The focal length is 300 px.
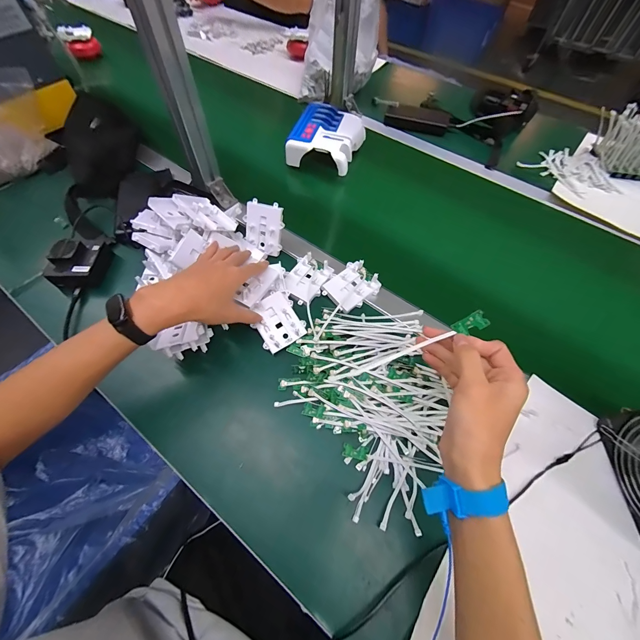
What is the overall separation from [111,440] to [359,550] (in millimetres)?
728

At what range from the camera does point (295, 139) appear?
62.0 cm

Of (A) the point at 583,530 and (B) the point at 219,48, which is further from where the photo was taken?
(B) the point at 219,48

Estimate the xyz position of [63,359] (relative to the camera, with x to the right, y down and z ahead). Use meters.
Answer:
(-0.256, 0.039, 0.300)

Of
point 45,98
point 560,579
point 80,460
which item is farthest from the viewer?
point 80,460

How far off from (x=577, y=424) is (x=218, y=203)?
667 millimetres

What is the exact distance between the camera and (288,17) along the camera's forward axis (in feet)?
3.320

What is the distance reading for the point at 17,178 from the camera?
606 millimetres

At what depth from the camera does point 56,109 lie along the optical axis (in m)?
0.622

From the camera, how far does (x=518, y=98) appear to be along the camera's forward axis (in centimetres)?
75.3

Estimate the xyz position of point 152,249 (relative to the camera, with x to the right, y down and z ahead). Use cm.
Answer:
(-24.7, -10.5, 44.4)

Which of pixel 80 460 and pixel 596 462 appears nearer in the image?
pixel 596 462

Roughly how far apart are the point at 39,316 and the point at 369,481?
1.965ft

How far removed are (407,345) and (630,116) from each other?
27.80 inches

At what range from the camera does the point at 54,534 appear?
64.3 cm

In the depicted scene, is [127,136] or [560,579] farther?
[127,136]

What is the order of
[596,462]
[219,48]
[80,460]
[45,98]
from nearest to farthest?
1. [596,462]
2. [45,98]
3. [80,460]
4. [219,48]

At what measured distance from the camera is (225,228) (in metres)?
0.469

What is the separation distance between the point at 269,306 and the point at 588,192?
0.713 metres

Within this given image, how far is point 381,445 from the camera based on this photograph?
1.240 feet

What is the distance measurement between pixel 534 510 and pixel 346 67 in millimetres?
879

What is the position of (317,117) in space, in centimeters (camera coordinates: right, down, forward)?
(-0.5, -43.8, 65.0)

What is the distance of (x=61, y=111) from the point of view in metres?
0.630
